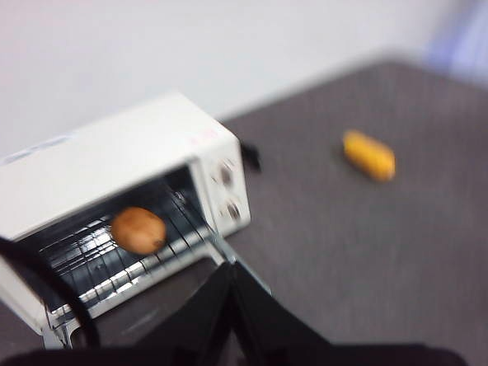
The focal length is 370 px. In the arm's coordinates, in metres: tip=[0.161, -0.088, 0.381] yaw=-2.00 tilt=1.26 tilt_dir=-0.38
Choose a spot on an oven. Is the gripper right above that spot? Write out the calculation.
Oven: pixel (124, 164)
Spot straight below the gripper: below the image
Error right in the image ≈ -0.170 m
Error up in the image ≈ 0.349 m
Image right, in the arm's axes = (cos(yaw), sin(yaw)) = (cos(-2.00), sin(-2.00)) = (-0.416, -0.909)
Image up, in the arm's axes = (-sin(yaw), cos(yaw)) = (0.909, -0.416)
Move = error right × image right + error up × image up = -0.170 × (-0.416, -0.909) + 0.349 × (0.909, -0.416) = (0.388, 0.009) m
Target = tip + move = (0.161, -0.088) + (0.388, 0.009) = (0.549, -0.079) m
Distance to move = √(0.388² + 0.009²) = 0.388 m
Lined up (within 0.02 m)? 0.388 ≥ 0.02, so no
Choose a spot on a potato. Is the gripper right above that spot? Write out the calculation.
Potato: pixel (138, 231)
Spot straight below the gripper: below the image
Error right in the image ≈ -0.165 m
Error up in the image ≈ 0.300 m
Image right, in the arm's axes = (cos(yaw), sin(yaw)) = (cos(-2.00), sin(-2.00)) = (-0.416, -0.909)
Image up, in the arm's axes = (-sin(yaw), cos(yaw)) = (0.909, -0.416)
Move = error right × image right + error up × image up = -0.165 × (-0.416, -0.909) + 0.300 × (0.909, -0.416) = (0.341, 0.025) m
Target = tip + move = (0.161, -0.088) + (0.341, 0.025) = (0.502, -0.063) m
Distance to move = √(0.341² + 0.025²) = 0.342 m
Lined up (within 0.02 m)? 0.342 ≥ 0.02, so no
